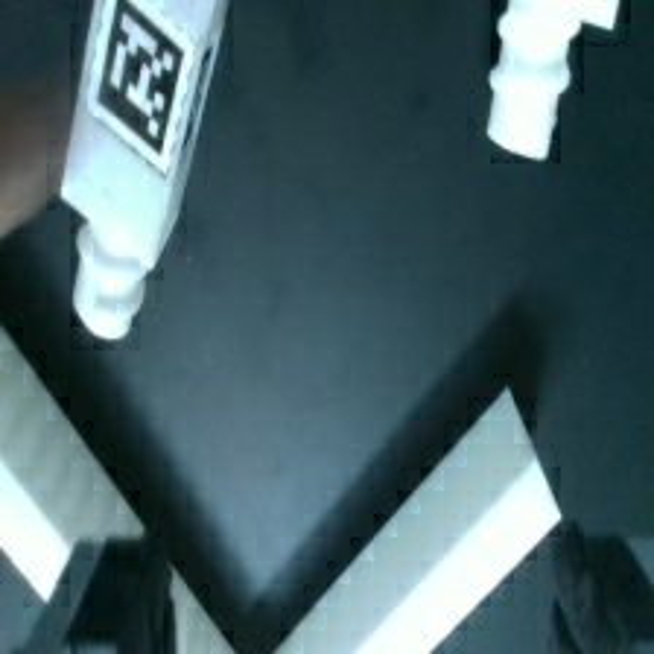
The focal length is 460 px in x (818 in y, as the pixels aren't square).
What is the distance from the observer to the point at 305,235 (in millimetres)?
180

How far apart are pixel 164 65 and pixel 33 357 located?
10.2 cm

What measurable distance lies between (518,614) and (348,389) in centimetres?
11.5

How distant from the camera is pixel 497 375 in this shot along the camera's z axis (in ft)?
0.646

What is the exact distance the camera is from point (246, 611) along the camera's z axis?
224 millimetres

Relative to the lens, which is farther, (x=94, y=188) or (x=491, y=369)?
(x=491, y=369)

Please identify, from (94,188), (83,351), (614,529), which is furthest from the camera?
(614,529)

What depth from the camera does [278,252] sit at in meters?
0.181

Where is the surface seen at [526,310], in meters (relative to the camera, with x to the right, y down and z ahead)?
(0.080, -0.003, 0.190)

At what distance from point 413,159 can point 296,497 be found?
0.098 meters

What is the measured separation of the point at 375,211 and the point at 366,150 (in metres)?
0.014

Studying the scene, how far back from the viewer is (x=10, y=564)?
21.4 cm

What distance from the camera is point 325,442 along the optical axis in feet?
0.661

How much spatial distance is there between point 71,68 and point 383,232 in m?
0.118

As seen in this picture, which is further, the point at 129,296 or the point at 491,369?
the point at 491,369

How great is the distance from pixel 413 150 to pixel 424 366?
5.2 cm

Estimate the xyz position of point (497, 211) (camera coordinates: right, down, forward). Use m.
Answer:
(0.065, -0.024, 0.180)

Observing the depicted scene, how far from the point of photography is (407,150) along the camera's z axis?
17.4 cm

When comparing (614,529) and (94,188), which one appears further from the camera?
(614,529)

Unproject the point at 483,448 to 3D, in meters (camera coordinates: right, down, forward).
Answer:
(0.063, 0.029, 0.191)

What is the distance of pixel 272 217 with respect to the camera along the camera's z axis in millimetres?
178

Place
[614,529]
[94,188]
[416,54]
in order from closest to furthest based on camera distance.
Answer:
[94,188], [416,54], [614,529]

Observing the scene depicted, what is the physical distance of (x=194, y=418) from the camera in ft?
0.647
